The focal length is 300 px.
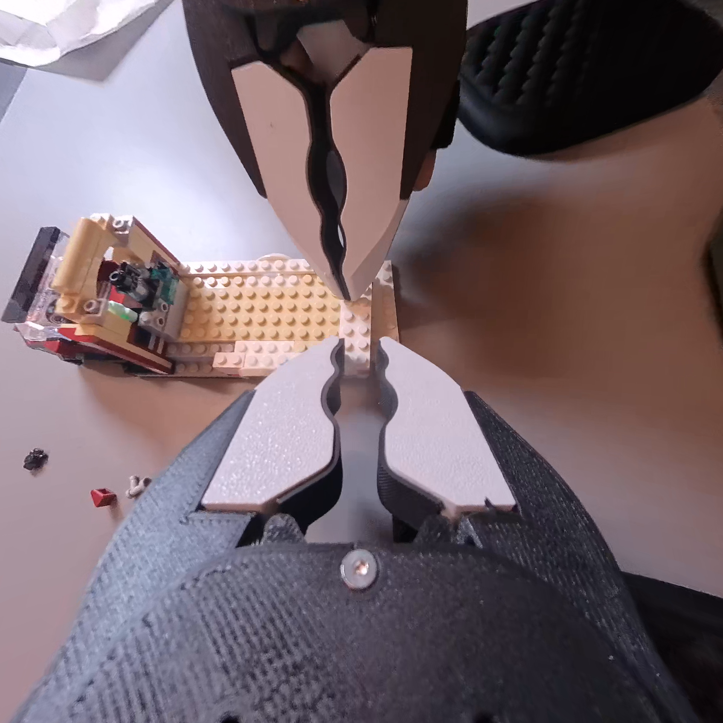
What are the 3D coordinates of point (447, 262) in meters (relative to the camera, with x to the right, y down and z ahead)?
(0.053, -0.061, 0.188)

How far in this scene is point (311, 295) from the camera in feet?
0.555

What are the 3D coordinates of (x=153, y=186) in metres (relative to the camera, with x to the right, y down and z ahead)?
(-0.157, -0.132, 0.229)

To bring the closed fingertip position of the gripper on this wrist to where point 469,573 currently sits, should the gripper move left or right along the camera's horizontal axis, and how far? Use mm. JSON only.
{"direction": "right", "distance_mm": 18}

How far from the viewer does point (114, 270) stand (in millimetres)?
138

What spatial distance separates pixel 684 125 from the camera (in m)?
0.204

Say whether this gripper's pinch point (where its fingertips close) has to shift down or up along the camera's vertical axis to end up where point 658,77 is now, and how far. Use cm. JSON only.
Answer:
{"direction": "up", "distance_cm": 17.4}

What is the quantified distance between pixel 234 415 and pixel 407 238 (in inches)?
6.28

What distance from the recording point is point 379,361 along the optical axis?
119 mm

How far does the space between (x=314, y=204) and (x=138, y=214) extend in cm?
17.9

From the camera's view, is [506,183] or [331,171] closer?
[331,171]

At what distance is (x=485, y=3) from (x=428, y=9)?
0.292 metres

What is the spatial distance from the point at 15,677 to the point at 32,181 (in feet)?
1.057

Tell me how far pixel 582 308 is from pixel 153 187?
0.304 m

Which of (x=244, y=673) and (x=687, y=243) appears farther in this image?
(x=687, y=243)

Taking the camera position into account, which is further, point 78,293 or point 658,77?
point 658,77

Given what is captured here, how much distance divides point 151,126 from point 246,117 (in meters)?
0.217

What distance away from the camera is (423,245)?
0.633ft

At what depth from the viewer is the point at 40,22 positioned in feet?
0.873

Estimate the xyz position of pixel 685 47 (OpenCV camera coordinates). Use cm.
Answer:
(21.2, -20.5, 19.8)

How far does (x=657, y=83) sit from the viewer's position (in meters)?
0.196

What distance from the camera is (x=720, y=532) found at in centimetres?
13.3

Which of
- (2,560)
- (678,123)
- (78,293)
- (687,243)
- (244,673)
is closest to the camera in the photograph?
(244,673)

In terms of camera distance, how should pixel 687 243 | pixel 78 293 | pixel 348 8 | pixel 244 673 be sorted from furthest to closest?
pixel 687 243
pixel 78 293
pixel 348 8
pixel 244 673

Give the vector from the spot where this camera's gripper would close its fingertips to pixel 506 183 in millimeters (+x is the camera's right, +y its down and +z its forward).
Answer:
(97, -109, 58)

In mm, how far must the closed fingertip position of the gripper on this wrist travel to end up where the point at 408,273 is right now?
69

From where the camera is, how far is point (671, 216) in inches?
7.24
